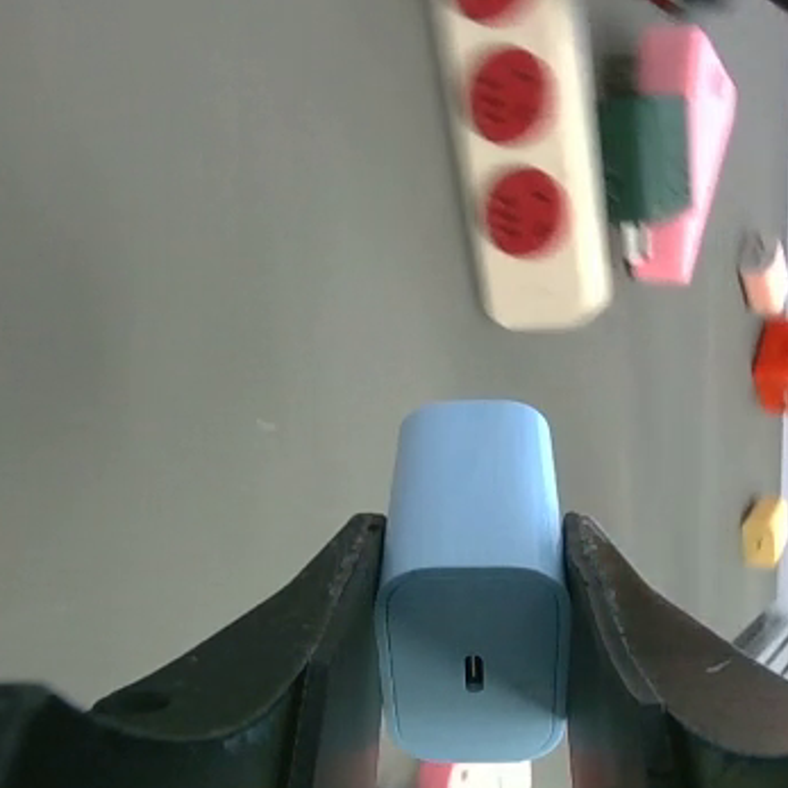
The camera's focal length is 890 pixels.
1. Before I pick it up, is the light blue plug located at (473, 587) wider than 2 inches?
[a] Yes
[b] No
b
